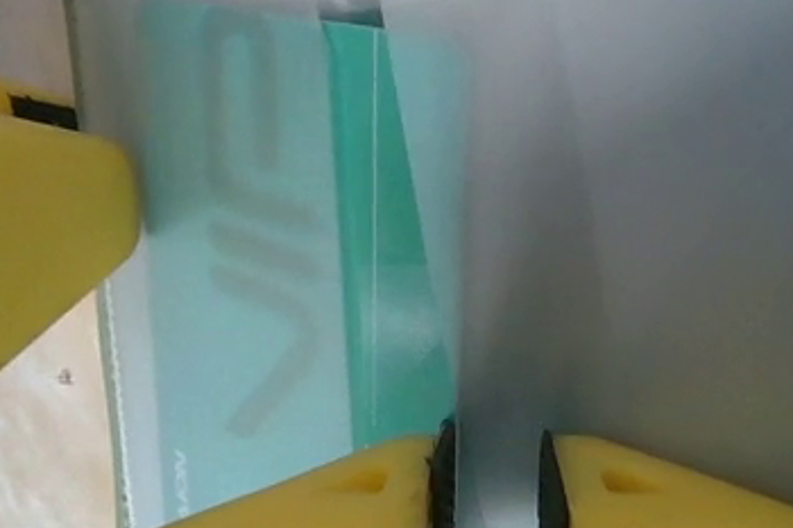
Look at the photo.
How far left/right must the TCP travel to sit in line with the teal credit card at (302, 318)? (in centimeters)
left: 2.4
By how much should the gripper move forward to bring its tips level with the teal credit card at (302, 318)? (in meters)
0.021
